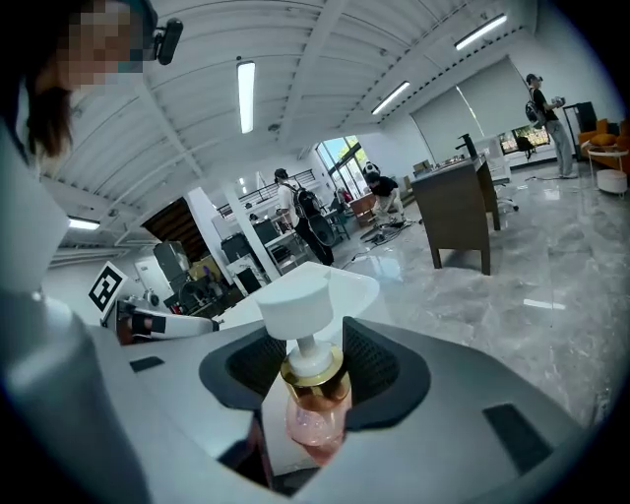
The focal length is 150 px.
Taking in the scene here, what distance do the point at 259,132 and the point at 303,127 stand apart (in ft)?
3.557

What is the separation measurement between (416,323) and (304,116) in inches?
143.41

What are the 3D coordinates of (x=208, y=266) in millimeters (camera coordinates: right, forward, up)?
(-2204, 2671, -344)

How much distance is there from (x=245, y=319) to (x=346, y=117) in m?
4.558

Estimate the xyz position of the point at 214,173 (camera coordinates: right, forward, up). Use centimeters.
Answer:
(-210.6, 255.3, 157.4)

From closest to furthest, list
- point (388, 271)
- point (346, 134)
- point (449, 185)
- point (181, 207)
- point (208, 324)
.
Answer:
point (208, 324) → point (449, 185) → point (388, 271) → point (181, 207) → point (346, 134)

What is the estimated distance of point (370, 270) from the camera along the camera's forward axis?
5.403 feet

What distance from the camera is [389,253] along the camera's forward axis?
1.763 m

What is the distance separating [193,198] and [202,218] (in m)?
0.522

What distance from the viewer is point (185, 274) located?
258.8 centimetres

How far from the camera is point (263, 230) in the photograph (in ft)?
10.212

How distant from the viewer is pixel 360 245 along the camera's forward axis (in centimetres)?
259.1

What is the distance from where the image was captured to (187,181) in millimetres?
2318

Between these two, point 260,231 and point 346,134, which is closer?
point 260,231

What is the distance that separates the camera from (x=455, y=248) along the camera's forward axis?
2.694 ft

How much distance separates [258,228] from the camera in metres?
3.057

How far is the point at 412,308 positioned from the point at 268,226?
9.878ft

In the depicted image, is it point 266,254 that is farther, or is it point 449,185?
point 266,254

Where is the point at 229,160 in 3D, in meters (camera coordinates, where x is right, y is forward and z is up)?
(-1.827, 2.652, 1.888)

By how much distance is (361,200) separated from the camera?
3.447 metres

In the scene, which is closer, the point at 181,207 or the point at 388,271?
the point at 388,271

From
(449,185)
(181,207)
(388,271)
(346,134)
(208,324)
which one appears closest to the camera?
(208,324)

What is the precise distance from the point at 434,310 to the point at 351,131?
482.1 cm
